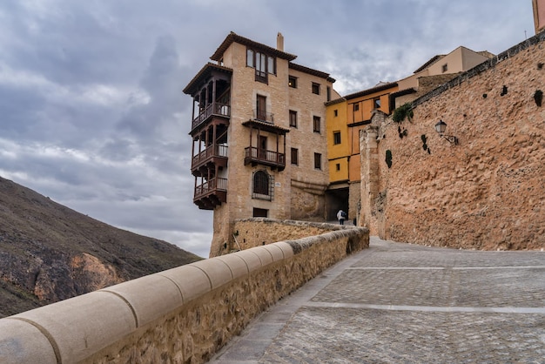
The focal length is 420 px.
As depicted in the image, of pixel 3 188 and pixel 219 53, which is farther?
pixel 219 53

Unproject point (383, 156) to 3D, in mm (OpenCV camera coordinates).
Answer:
(6142, -1421, 23031)

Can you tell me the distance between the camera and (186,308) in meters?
3.45

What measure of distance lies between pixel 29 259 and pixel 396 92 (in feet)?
77.1

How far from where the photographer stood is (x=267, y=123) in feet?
101

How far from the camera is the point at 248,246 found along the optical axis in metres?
26.8

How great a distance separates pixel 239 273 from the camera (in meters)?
4.69

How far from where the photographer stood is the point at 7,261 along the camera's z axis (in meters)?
16.5

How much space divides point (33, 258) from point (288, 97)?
2187 cm

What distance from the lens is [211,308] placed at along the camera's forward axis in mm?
3963

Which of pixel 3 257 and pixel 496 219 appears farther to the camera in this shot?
pixel 3 257

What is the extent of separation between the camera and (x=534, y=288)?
6285mm

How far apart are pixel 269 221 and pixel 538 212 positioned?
1544cm

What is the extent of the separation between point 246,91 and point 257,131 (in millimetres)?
3061

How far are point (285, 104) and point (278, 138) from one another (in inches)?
126

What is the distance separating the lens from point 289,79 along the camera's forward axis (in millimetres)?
34844

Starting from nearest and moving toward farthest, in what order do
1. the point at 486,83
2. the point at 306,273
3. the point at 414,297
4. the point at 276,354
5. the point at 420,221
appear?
the point at 276,354, the point at 414,297, the point at 306,273, the point at 486,83, the point at 420,221

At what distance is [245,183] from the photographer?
29312mm

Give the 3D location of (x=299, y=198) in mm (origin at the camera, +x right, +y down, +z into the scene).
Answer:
(2107, 1347, 33031)

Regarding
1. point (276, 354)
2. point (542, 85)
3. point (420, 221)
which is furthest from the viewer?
point (420, 221)

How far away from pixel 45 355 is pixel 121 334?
0.61 metres

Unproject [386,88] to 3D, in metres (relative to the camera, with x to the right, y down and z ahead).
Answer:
(8.97, -7.39, 32.84)

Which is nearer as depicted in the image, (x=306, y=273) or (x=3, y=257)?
(x=306, y=273)
